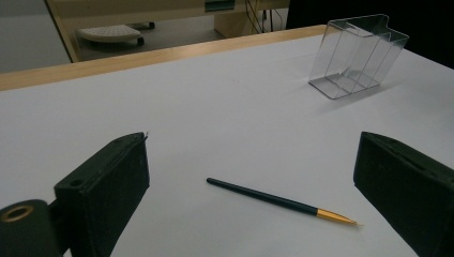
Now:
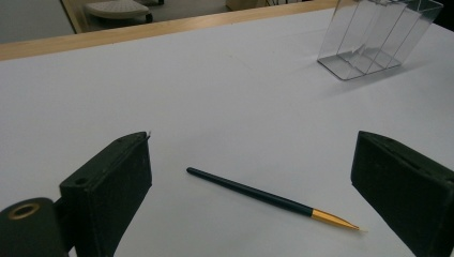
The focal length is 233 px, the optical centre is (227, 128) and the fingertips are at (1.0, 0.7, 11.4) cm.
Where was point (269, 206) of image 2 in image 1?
[277, 207]
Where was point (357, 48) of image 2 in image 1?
[342, 71]
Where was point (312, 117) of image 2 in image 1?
[308, 131]
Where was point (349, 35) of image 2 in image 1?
[335, 60]
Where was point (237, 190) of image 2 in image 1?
[245, 193]
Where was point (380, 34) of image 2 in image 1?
[361, 59]
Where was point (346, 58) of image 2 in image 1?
[333, 80]
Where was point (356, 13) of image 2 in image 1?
[340, 41]
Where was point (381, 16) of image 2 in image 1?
[361, 45]
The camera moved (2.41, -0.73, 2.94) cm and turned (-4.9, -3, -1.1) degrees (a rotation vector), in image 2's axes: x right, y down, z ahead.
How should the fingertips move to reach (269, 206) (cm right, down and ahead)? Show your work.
In image 1: (277, 207)
Lens distortion: small
With the camera's turn undone = (277, 207) rotated by (4.9, 3, 1.1) degrees = (287, 187)
Disparity in y = 187 - 206 = -19 px
Pixels from centre = 187 - 128 = 59 px
Depth = (focal length * move down - pixels from centre * move ahead) / disparity = (233 * (-0.73) - 59 * 2.94) / (-19) = (-170.09 - 173.46) / (-19) = -343.55 / (-19) = 18.1 cm
Right of the camera = (x - centre x) * depth / focal length = (269 - 227) * 18.1 / 233 = 3.3 cm
Down from the camera = (y - centre y) * depth / focal length = (206 - 128) * 18.1 / 233 = 6.1 cm
From the fingertips = (right, down, depth) - fingertips = (3.3, 6.1, 18.1) - (1.0, 0.7, 11.4) = (2.3, 5.4, 6.7) cm
Is that point where the fingertips would close? no
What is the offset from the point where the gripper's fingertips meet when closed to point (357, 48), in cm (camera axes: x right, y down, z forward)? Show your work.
In image 1: (342, 71)
Lens distortion: small
With the camera's turn undone = (342, 71) rotated by (4.9, 3, 1.1) degrees = (362, 50)
Disparity in x = 362 - 357 = 5 px, too small to triangulate
Depth: about 28.3 cm
Right of the camera = (x - centre x) * depth / focal length = (357 - 227) * 28.3 / 233 = 15.8 cm
Down from the camera = (y - centre y) * depth / focal length = (48 - 128) * 28.3 / 233 = -9.7 cm
From the fingertips = (right, down, depth) - fingertips = (15.8, -9.7, 28.3) - (1.0, 0.7, 11.4) = (14.8, -10.4, 16.9) cm
Is that point where the fingertips would close? no
